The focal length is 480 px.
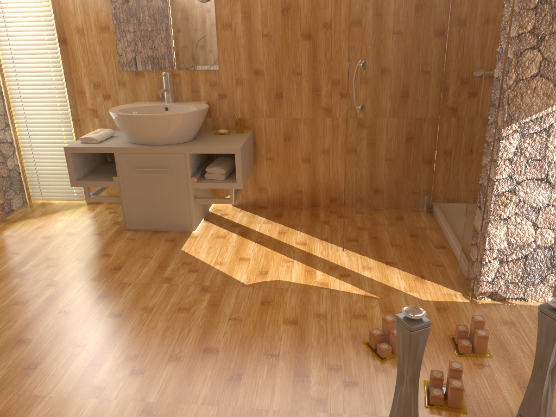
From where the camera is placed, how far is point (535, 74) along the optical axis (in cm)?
191

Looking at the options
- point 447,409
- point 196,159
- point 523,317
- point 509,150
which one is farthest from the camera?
point 196,159

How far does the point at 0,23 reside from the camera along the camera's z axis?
3.32m

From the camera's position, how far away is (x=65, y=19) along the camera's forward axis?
10.6 ft

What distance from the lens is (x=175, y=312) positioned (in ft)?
7.51

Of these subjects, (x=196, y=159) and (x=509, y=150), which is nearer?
(x=509, y=150)

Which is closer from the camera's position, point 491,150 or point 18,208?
point 491,150

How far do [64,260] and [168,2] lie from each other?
176cm

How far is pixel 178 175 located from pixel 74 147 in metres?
0.68

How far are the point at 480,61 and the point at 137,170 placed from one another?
7.49 ft

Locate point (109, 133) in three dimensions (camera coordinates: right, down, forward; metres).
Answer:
(-1.13, -0.50, 3.25)

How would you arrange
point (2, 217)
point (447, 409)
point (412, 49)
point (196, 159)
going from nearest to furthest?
point (447, 409)
point (412, 49)
point (196, 159)
point (2, 217)

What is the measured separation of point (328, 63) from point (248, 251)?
4.42 feet

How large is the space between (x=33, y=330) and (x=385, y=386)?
5.11ft

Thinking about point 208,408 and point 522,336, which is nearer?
point 208,408

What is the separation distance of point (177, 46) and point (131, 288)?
166 centimetres

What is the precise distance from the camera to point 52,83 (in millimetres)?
3421

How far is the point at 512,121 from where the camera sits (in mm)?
1985

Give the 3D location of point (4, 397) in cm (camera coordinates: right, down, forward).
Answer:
(-102, 70, 179)

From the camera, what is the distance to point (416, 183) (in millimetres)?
3200

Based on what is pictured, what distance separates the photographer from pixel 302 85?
3240 mm

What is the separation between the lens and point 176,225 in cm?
316

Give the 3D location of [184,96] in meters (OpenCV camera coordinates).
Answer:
(-0.65, -0.78, 3.35)
